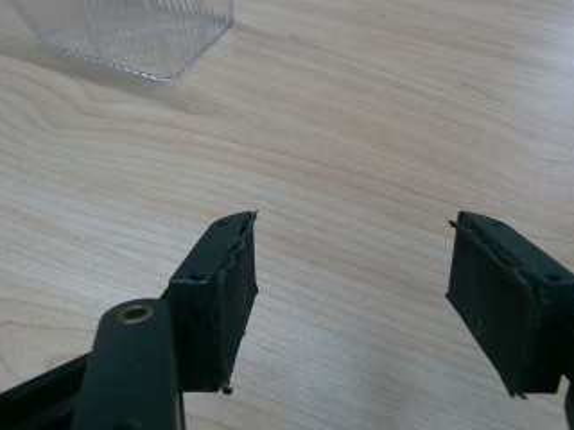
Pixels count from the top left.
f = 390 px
What's the distance to point [506, 65] from the camera position?
Roughly 24.1 centimeters.
Verify: point [140, 221] has smaller depth from the camera than point [417, 103].
yes
What's the camera depth reading for point [191, 22]?
22.8 centimeters.
So how far away from us is point [200, 70] in this picture?
Looks like 23.7 centimeters.
Let me know the depth of point [99, 183].
I'd estimate 18.7 centimeters.
What depth does the camera see point [487, 407] at?
12.6 centimeters from the camera.
Tell me how far it is between point [506, 65] and point [191, 22].
About 19.8 centimeters, straight-line.
how far away is point [99, 183] from point [417, 103]
Just about 17.1 centimeters.
